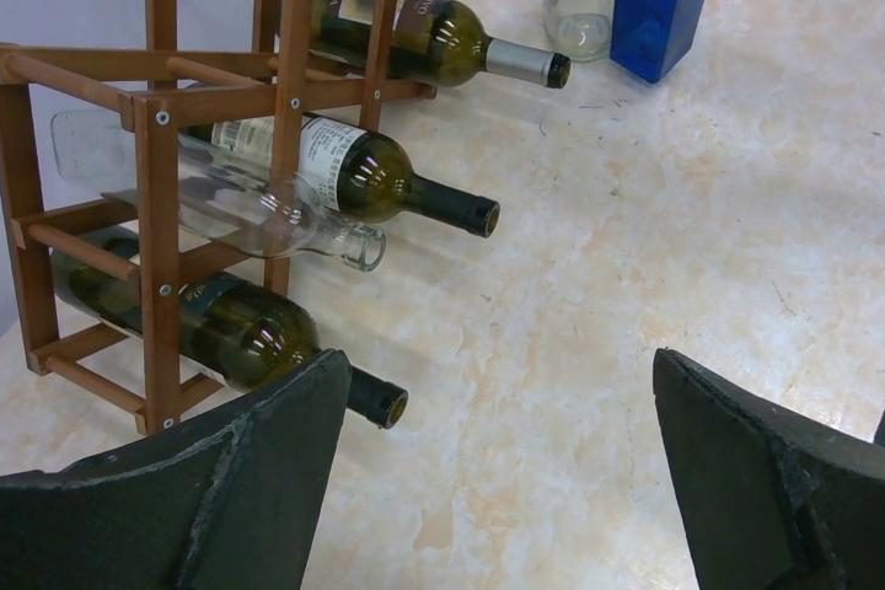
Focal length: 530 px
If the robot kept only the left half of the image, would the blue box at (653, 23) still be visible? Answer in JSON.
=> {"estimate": "no"}
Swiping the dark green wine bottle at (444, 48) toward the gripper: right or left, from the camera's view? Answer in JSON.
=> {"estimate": "right"}
